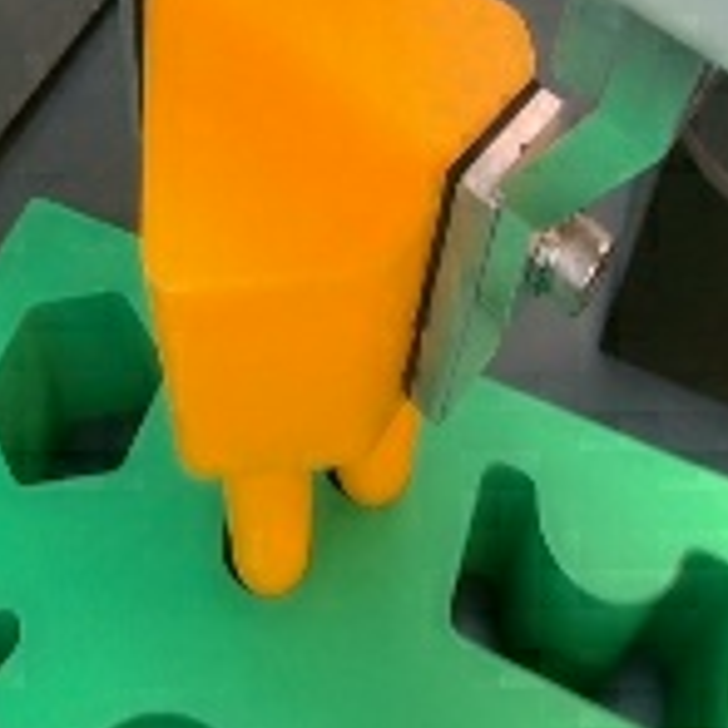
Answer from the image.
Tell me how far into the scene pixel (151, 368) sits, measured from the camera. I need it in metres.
0.239 metres.

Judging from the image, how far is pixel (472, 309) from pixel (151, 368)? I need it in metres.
0.145 metres.

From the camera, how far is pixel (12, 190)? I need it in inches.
12.2 inches.

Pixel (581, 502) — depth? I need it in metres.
0.203 metres.

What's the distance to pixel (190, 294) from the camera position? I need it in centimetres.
10.2 centimetres.

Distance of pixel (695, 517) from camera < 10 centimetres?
No.

